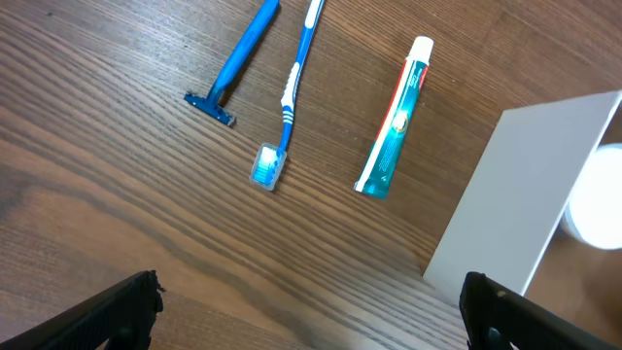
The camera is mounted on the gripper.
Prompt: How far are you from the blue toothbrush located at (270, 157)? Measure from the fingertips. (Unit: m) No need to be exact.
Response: Approx. 0.18 meters

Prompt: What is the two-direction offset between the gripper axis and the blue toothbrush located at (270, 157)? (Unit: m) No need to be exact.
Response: 0.03 meters left, then 0.03 meters down

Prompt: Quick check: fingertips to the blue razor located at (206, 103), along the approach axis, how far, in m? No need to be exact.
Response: Approx. 0.18 meters

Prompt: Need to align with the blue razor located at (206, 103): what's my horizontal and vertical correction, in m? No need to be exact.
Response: 0.08 meters left, then 0.01 meters up

